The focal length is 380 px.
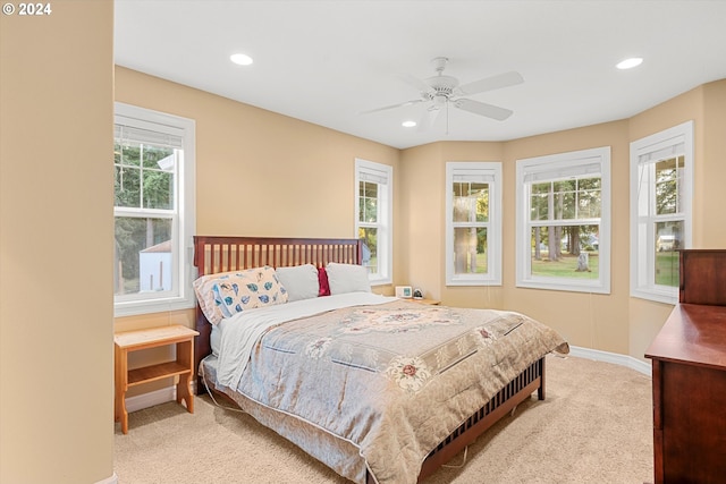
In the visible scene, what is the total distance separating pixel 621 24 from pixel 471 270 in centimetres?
340

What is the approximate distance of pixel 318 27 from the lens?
242cm

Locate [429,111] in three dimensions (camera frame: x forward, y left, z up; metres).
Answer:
(3.03, -0.53, 1.04)

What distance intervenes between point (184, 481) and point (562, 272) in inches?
178

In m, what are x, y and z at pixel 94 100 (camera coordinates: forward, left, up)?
(1.63, 1.15, 0.61)

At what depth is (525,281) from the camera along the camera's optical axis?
5008mm

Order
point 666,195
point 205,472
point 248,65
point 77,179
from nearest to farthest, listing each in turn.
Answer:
point 77,179 → point 205,472 → point 248,65 → point 666,195

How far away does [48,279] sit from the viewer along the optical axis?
152 cm

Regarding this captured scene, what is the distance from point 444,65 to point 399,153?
110 inches

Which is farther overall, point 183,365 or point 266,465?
point 183,365

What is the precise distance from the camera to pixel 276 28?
2434 millimetres

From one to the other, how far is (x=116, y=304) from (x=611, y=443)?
12.0 feet

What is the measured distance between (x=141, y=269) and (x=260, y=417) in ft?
5.19

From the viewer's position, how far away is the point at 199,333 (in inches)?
125

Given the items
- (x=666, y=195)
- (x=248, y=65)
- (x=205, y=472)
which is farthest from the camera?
(x=666, y=195)

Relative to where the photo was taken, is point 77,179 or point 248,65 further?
point 248,65

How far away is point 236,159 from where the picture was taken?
12.1 feet

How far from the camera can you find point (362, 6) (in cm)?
219

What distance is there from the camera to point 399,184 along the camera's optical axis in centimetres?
562

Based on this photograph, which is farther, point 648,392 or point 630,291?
point 630,291

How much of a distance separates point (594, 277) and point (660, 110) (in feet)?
6.24

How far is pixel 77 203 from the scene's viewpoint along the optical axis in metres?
1.59

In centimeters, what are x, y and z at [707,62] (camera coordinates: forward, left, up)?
(288, -261, 136)
